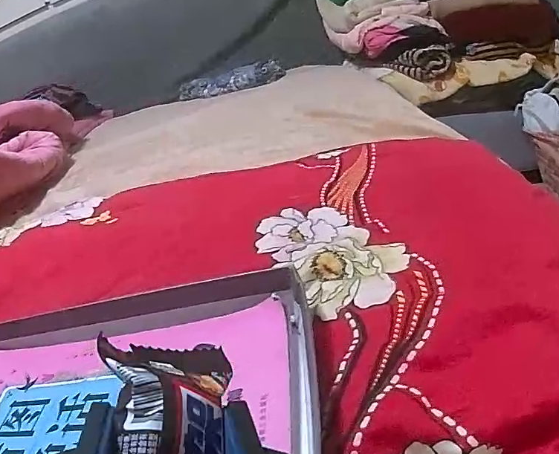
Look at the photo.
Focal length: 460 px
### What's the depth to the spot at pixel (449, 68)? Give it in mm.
1428 millimeters

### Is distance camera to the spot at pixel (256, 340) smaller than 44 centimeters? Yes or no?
yes

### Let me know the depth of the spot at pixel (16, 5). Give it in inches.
76.4 inches

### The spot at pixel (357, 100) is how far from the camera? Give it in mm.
993 millimeters

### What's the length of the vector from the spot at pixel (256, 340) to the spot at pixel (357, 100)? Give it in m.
0.811 meters

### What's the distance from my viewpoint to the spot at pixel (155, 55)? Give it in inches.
76.0 inches

